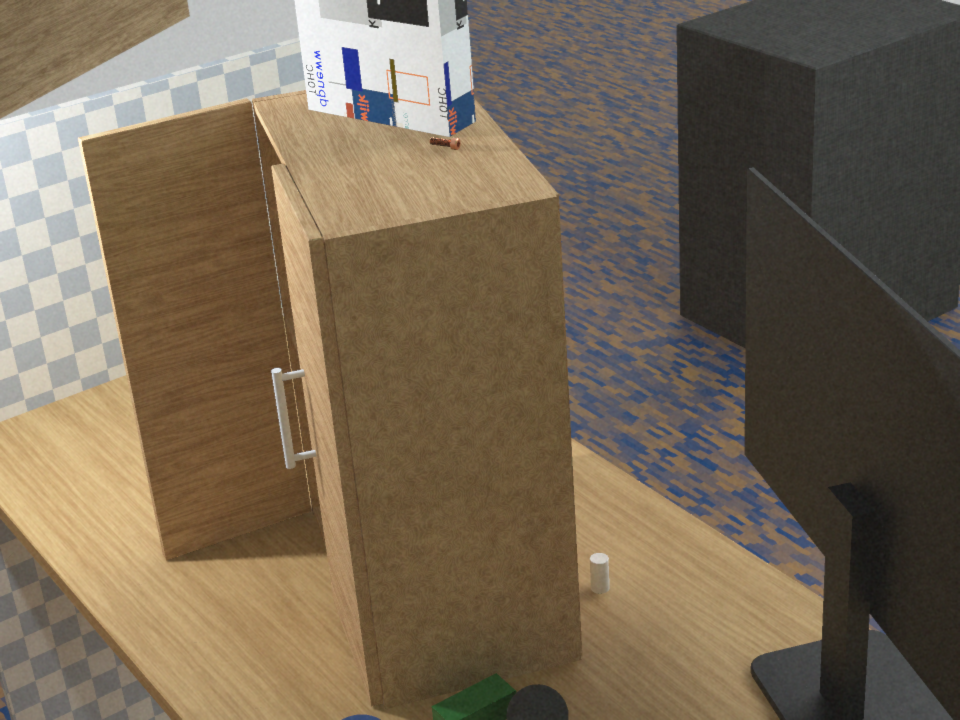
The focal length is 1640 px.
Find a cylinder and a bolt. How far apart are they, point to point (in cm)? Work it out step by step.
Cylinder: at (599, 573), depth ≈ 197.3 cm
Bolt: at (446, 142), depth ≈ 172.5 cm
Offset across the image ≈ 51.8 cm
Depth offset = 197.3 − 172.5 = 24.8 cm
Straight-line distance = √(offset across the image² + depth offset²) = √(51.8² + 24.8²) = 57.4 cm
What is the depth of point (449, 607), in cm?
179.5
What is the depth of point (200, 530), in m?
2.114
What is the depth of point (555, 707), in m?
1.734
